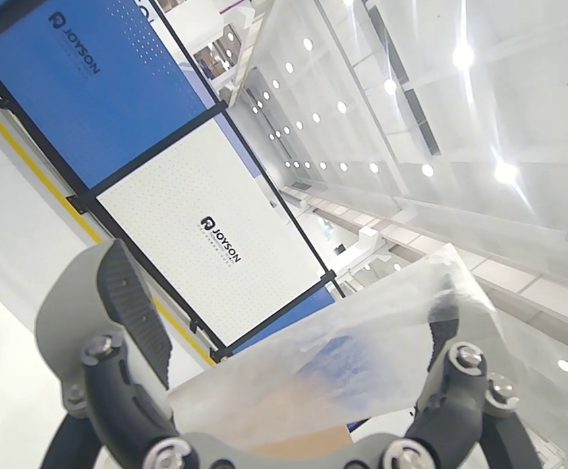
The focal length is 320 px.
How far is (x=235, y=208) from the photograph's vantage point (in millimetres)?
2309

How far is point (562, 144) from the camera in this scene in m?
6.507

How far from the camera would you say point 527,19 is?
5.728 metres

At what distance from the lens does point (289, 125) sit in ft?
44.851

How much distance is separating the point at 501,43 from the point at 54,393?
8.634m

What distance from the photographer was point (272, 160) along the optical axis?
1387.6 centimetres

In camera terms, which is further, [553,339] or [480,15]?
[553,339]

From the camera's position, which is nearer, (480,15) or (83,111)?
(83,111)

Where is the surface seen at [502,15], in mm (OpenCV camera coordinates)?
(4236, -4292, 6058)

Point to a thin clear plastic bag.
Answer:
[363,337]

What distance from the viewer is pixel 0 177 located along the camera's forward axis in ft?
5.097

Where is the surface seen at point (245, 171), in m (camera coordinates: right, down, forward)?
(-0.260, -0.434, 2.262)

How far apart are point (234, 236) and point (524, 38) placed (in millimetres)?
7217

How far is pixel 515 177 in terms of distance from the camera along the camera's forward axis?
7.863m

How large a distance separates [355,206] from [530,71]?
827.0 centimetres

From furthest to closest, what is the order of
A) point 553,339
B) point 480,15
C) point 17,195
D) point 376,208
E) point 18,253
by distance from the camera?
point 376,208
point 553,339
point 480,15
point 17,195
point 18,253

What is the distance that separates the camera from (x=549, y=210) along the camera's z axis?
24.817 ft

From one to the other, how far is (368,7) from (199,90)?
28.135 feet
